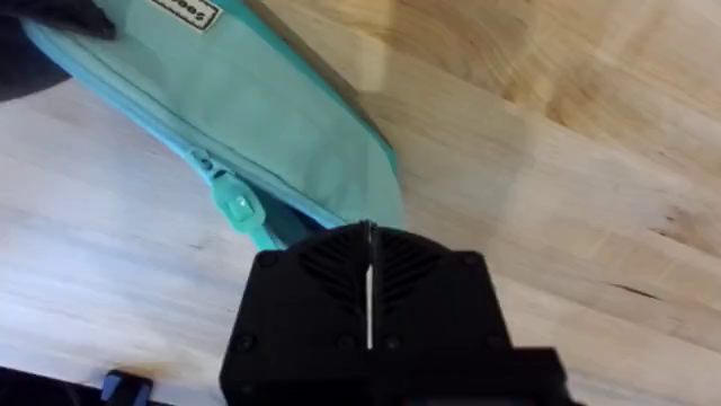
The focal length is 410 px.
Give me the range from the camera to the point at [572, 254]. Give it in millimeters. -> 349 millimeters.
Give me the range from the camera to the point at [290, 218]. Give it in millimeters. -> 226 millimeters.
Give me the range from the camera to the point at [541, 139]. Give it in millimeters. -> 293 millimeters.
Give me the range from the camera to the point at [699, 243]. Give it in millimeters. -> 343 millimeters.
